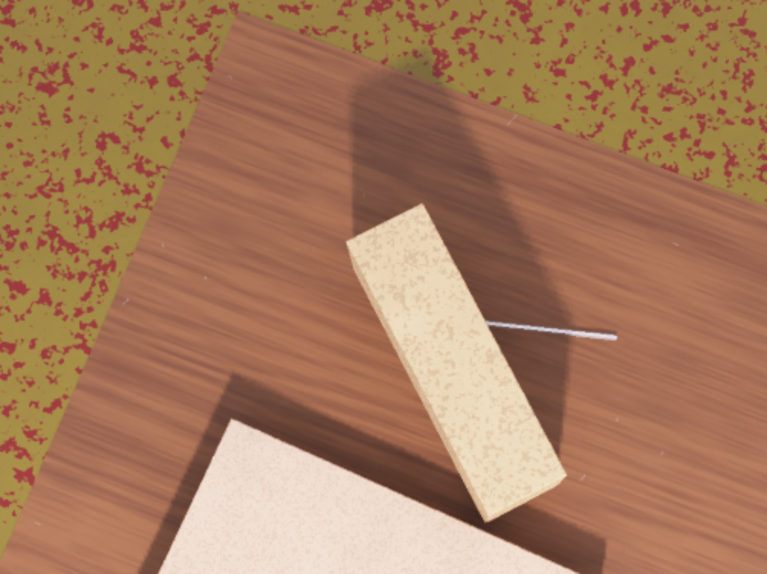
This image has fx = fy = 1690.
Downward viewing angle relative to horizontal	79°
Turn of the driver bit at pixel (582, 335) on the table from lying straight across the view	7°
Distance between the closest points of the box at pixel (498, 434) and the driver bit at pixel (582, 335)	0.4 cm
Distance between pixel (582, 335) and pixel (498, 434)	12.1 cm
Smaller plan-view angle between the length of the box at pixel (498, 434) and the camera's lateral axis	63°
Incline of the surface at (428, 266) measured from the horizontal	0°
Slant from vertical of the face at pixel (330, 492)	90°
